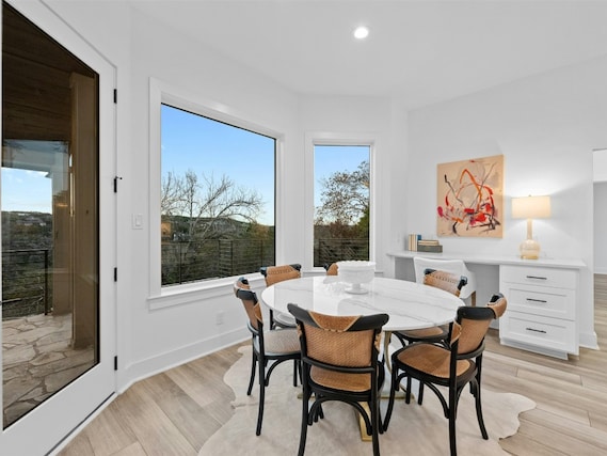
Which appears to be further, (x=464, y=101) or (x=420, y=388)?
(x=464, y=101)

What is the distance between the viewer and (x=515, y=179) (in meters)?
3.45

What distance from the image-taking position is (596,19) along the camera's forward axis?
7.88ft

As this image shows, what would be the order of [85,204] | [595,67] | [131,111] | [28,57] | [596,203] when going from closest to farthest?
1. [28,57]
2. [85,204]
3. [131,111]
4. [595,67]
5. [596,203]

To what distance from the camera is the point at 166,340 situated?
2.56 meters

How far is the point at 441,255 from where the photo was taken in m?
3.72

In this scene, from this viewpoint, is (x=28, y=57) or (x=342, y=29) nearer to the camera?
(x=28, y=57)

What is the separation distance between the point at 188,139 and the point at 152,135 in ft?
1.52

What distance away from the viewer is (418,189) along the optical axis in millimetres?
4180

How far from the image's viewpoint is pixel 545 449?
1619 millimetres

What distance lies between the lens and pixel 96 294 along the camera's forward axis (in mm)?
2035

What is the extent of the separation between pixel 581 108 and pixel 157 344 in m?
4.83

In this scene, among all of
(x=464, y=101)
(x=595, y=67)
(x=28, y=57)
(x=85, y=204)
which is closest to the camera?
(x=28, y=57)

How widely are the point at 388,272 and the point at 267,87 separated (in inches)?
109

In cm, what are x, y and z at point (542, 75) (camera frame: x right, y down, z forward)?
(271, -173, 325)

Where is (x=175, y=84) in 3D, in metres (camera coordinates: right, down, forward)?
(-1.15, -1.28, 2.60)

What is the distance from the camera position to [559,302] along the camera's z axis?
9.02 ft

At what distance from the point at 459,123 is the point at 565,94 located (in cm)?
107

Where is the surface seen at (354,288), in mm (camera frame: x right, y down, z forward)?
(362, 429, 2038)

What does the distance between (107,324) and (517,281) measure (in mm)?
3726

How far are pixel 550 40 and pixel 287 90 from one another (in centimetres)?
270

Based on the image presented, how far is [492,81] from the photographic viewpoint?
3461 mm

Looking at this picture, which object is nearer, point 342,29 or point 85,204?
point 85,204
